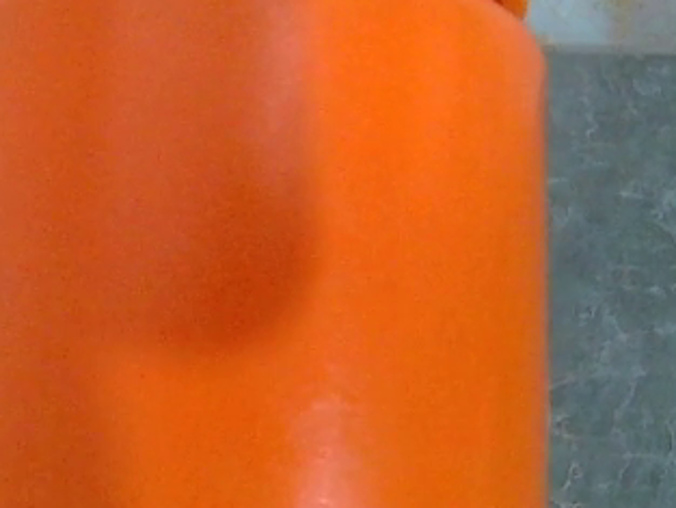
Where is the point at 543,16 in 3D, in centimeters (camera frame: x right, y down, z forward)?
(15.2, -17.9, 67.0)

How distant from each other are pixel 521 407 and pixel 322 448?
0.017 meters

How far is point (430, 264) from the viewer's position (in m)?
0.056

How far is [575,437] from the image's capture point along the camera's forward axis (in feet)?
1.058

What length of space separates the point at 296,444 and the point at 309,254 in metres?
0.011

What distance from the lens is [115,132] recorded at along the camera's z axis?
0.168ft

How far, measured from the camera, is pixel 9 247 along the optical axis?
2.07 inches

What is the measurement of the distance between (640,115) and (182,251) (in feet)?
1.652

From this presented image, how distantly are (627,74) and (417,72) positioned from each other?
1.791 feet

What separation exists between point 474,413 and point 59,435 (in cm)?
2.7

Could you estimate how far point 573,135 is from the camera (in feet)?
1.676

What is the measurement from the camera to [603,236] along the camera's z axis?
42.3 cm

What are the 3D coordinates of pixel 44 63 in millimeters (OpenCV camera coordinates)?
(-19, -12, 53)

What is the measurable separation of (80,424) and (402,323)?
0.83 inches

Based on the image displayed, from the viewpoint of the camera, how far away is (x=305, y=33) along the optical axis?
2.06 inches

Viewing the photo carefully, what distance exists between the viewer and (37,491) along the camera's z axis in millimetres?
51

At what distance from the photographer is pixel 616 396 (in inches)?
13.26

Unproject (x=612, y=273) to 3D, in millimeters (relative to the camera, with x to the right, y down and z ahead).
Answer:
(121, 9, 399)
